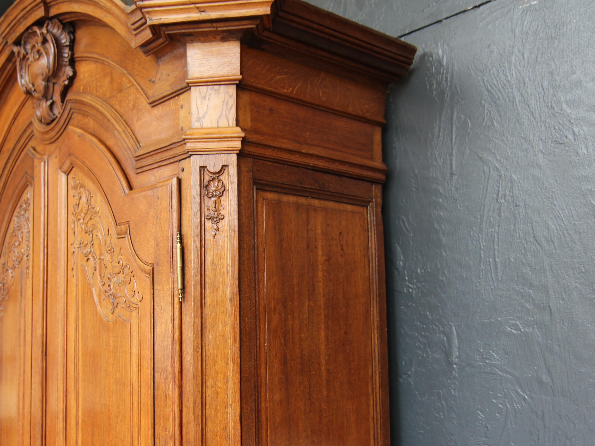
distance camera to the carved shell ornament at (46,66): 2.3 m
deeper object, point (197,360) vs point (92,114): point (92,114)
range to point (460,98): 2.1 m
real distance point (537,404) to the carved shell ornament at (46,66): 1.6 m
